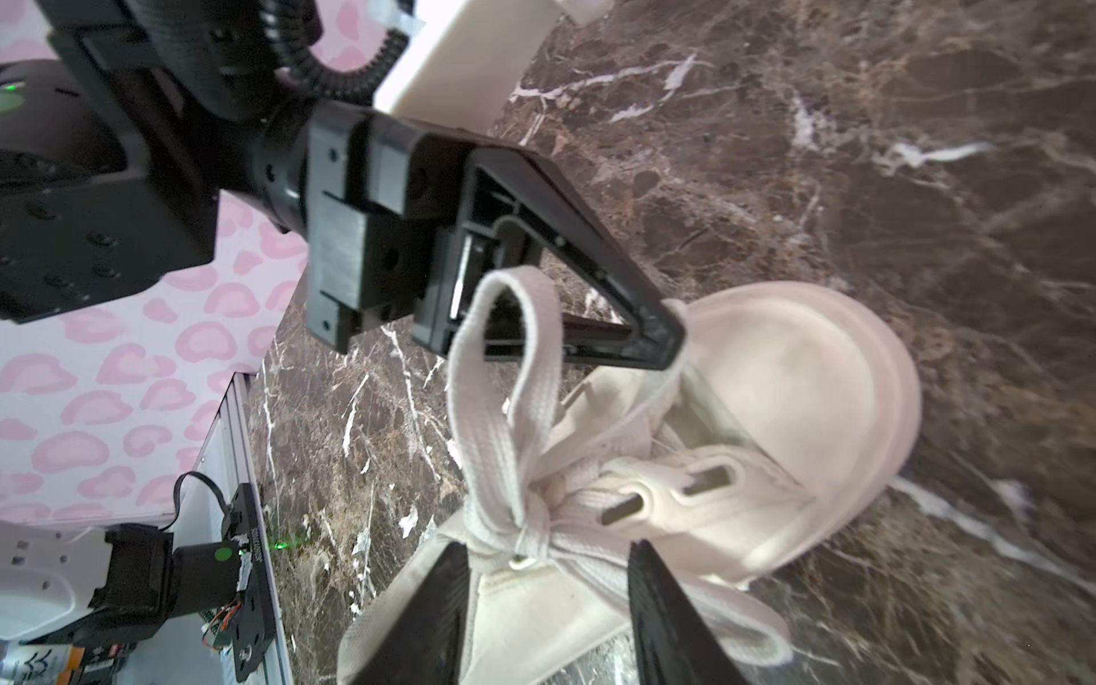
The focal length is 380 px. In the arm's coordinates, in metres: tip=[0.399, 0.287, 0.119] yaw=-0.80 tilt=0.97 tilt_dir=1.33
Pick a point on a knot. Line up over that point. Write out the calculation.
Knot: pixel (534, 521)
Going straight down, the gripper lands at: (614, 542)
Offset right in the picture ≈ -0.021 m
Offset up in the picture ≈ 0.006 m
Picture right, in the arm's axes = (cos(yaw), sin(yaw)) = (cos(-0.80), sin(-0.80)) = (0.697, -0.717)
Picture up, in the arm's axes = (-sin(yaw), cos(yaw)) = (0.717, 0.697)
Move = offset right · picture right + offset up · picture up = -0.021 · (0.697, -0.717) + 0.006 · (0.717, 0.697) = (-0.010, 0.019) m
Target = tip + move = (0.399, 0.287) + (-0.010, 0.019) = (0.389, 0.306) m
Length of the move = √((-0.010)² + 0.019²) = 0.021 m
Lined up to begin with (within 0.02 m)? 0.021 ≥ 0.02, so no
